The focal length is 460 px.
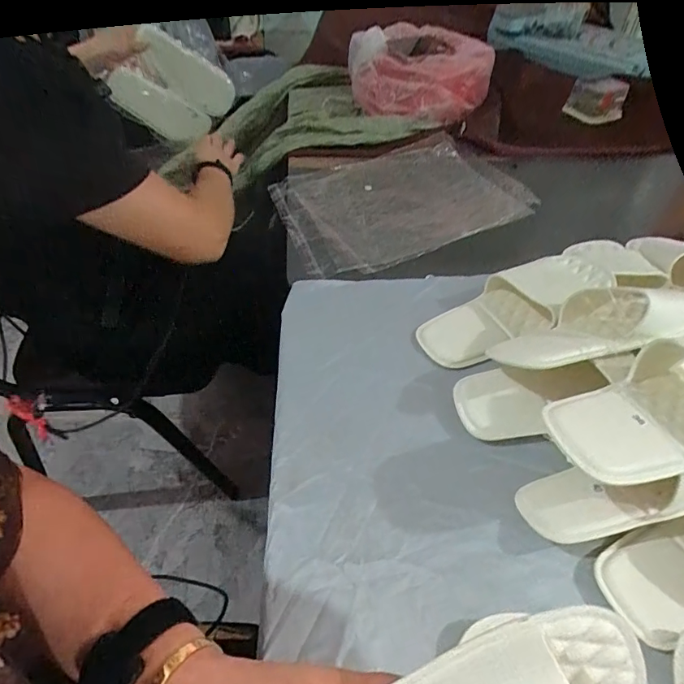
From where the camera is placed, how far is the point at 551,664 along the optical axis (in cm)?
21.1

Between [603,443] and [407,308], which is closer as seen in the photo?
[603,443]

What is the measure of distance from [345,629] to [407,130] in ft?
3.16

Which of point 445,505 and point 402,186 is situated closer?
point 445,505

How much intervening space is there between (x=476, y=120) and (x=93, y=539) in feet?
3.24

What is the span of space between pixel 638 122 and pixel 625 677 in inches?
45.47

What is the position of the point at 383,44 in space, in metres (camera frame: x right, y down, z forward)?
(0.090, -0.655, 1.008)

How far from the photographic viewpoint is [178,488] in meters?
1.15

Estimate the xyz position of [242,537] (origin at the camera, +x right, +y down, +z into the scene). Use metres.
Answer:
(-0.232, 0.455, 1.068)

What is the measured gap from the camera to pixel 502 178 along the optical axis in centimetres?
88.7

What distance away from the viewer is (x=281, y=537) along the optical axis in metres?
0.42

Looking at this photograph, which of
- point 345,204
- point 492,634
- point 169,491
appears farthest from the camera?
point 169,491

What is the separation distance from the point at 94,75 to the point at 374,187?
0.71 m

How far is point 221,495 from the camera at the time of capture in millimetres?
1134

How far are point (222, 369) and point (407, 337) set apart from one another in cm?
71.3

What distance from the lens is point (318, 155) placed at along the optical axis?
3.150ft

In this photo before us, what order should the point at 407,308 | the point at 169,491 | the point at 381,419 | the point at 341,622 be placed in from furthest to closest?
the point at 169,491 > the point at 407,308 > the point at 381,419 > the point at 341,622

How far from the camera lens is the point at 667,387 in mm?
439

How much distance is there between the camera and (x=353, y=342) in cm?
60.5

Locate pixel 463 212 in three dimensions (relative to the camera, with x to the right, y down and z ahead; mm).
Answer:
(212, -226, 800)

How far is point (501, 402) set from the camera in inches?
19.57

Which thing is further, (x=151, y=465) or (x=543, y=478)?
(x=151, y=465)

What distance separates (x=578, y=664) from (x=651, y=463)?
198 millimetres
